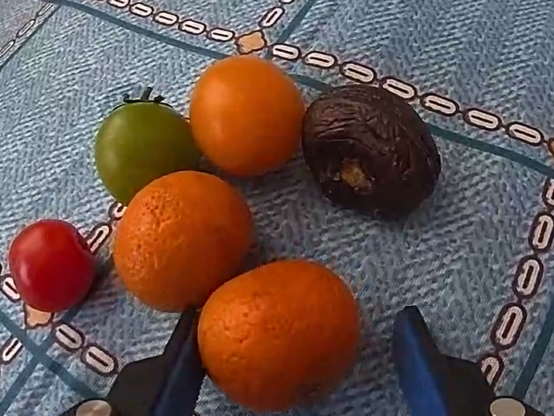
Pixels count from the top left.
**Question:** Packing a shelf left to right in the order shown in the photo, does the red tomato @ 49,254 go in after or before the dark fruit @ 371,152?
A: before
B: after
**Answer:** A

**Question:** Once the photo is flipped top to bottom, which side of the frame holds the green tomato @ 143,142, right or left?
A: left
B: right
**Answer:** A

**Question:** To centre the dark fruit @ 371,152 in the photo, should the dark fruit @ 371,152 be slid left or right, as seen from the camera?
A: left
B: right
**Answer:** A

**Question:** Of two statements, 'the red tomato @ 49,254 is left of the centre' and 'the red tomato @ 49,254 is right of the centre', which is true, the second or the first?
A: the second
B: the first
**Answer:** B

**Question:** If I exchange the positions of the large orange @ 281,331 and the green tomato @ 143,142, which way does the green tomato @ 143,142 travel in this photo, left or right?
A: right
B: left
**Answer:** A

